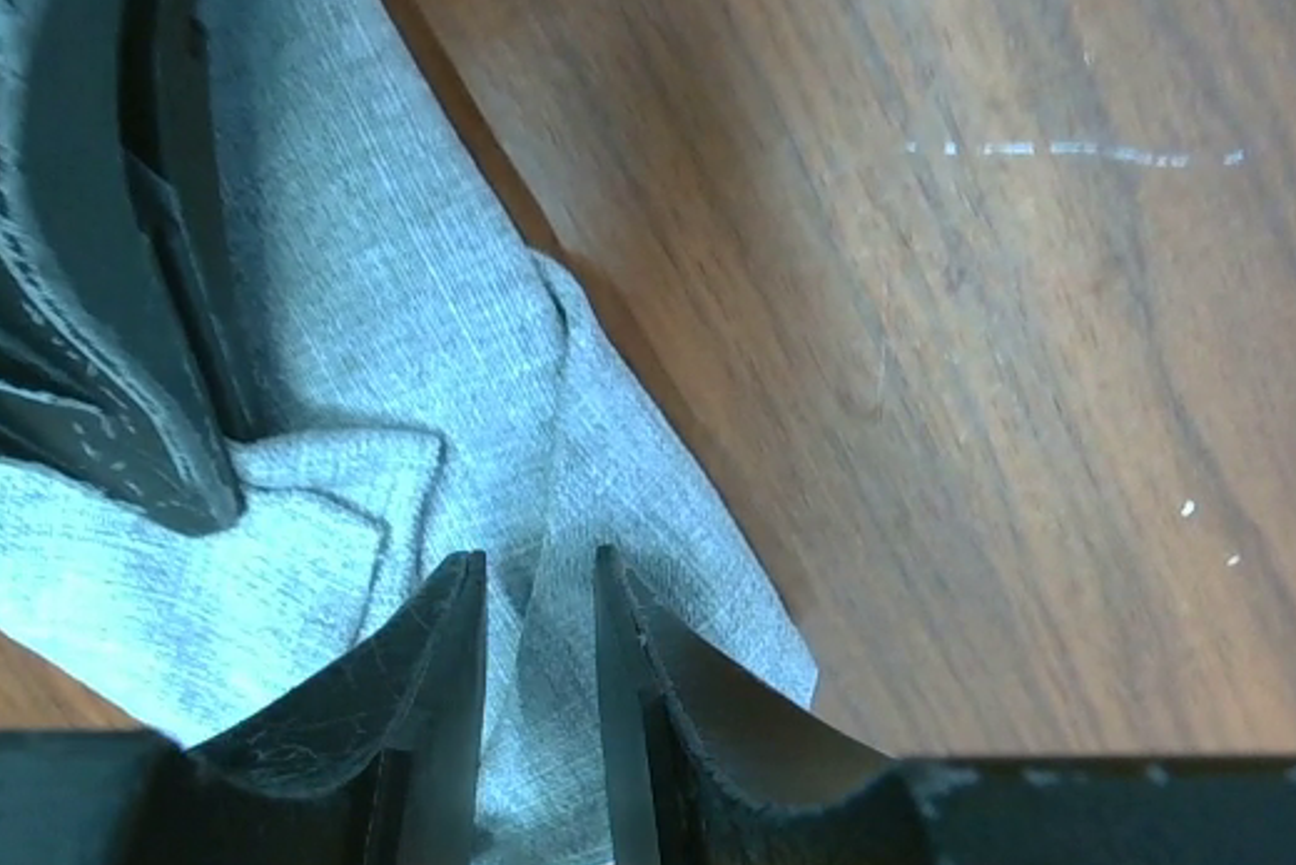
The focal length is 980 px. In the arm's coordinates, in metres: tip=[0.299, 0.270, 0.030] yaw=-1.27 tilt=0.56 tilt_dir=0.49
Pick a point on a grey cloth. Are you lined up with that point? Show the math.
Grey cloth: pixel (462, 407)
Spot straight below the gripper: (541, 554)
Offset right in the image ≈ -0.013 m
Offset up in the image ≈ 0.023 m
Image right, in the arm's axes = (cos(yaw), sin(yaw)) = (cos(-1.27), sin(-1.27)) = (0.296, -0.955)
Image up, in the arm's axes = (-sin(yaw), cos(yaw)) = (0.955, 0.296)
Move = offset right * image right + offset up * image up = -0.013 * (0.296, -0.955) + 0.023 * (0.955, 0.296) = (0.018, 0.019) m
New position = tip + move = (0.299, 0.270) + (0.018, 0.019) = (0.317, 0.289) m
Distance to move = sqrt(0.018^2 + 0.019^2) = 0.026 m
Lined up (within 0.02 m)? 0.026 >= 0.02, so no
